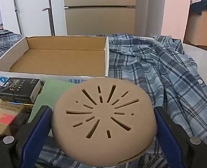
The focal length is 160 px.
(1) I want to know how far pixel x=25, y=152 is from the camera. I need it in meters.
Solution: ~0.069 m
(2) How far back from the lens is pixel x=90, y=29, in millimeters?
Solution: ~1135 mm
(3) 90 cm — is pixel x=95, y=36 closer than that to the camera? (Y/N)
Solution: Y
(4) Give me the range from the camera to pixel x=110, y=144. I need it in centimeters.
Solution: ~9.0 cm
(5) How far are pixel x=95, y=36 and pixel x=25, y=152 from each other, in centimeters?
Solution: ~37.2 cm
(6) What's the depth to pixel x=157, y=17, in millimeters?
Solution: ~1278 mm
